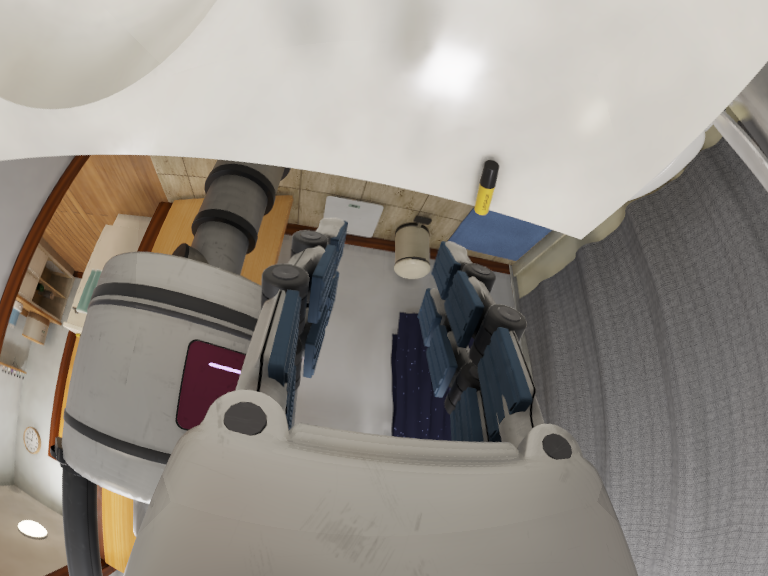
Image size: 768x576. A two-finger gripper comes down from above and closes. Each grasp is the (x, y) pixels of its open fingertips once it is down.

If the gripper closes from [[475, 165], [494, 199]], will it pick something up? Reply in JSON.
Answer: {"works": false, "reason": "finger_hits_object"}

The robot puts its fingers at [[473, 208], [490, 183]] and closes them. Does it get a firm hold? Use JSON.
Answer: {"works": false, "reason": "finger_hits_object"}

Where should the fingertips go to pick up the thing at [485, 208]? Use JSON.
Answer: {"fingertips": [[466, 184], [502, 186]]}

